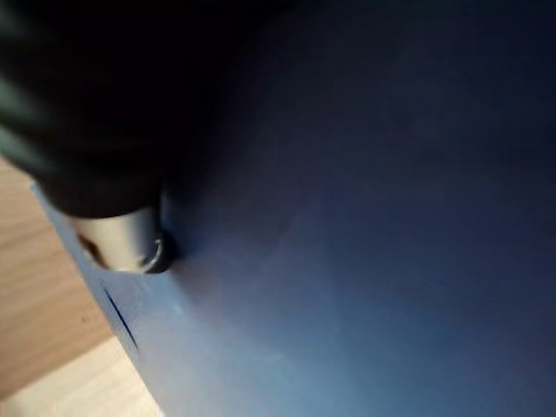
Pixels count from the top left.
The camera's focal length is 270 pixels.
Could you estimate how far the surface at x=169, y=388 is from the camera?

166 mm.

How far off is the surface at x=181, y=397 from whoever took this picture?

158 mm.

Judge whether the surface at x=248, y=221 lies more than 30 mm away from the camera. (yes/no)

Yes.

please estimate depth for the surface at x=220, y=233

77 mm.

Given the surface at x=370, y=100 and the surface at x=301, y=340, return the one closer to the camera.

The surface at x=370, y=100.

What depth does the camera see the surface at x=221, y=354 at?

105 mm.

